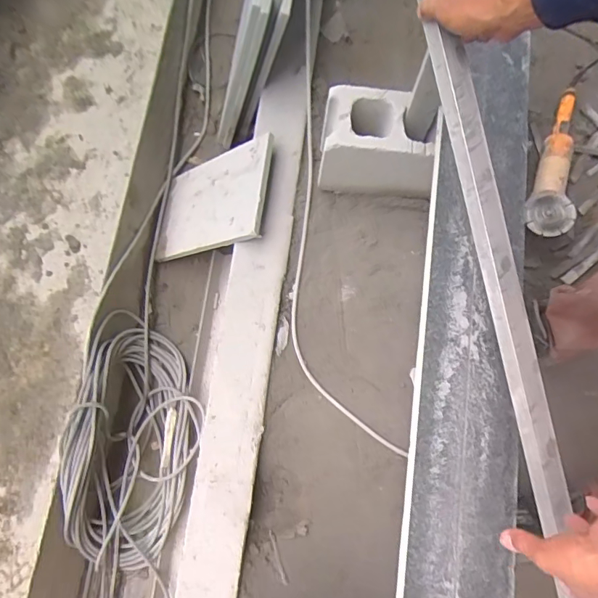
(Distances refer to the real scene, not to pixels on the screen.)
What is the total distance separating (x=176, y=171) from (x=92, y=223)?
0.992ft

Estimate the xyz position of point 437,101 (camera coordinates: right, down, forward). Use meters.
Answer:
(0.278, -0.395, 0.898)

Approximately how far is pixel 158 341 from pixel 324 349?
47.1 centimetres

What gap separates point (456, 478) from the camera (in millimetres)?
718

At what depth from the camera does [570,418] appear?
0.967 metres

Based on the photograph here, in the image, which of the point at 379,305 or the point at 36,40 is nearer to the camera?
the point at 379,305

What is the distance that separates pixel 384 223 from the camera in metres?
1.062

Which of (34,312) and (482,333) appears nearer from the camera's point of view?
(482,333)

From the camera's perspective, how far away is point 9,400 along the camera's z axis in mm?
976

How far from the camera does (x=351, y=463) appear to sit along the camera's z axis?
0.933m

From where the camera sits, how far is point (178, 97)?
1.285m

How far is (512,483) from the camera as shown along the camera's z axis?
720 millimetres

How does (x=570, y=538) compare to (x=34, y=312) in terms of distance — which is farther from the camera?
(x=34, y=312)

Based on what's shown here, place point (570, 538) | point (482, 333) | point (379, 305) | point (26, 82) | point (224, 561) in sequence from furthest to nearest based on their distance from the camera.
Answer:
1. point (26, 82)
2. point (379, 305)
3. point (224, 561)
4. point (482, 333)
5. point (570, 538)

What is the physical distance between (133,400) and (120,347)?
0.501ft

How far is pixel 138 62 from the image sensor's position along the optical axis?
1188mm

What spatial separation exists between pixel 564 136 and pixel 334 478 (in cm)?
93.3

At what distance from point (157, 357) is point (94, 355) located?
185 millimetres

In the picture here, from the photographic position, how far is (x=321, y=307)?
1.005 m

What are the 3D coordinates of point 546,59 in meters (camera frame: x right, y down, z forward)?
(0.620, -0.598, 1.121)

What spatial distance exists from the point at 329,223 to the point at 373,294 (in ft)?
0.666

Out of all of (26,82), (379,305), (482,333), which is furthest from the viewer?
(26,82)

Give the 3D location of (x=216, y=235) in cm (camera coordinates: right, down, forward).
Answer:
(-18.9, -14.5, 102.6)
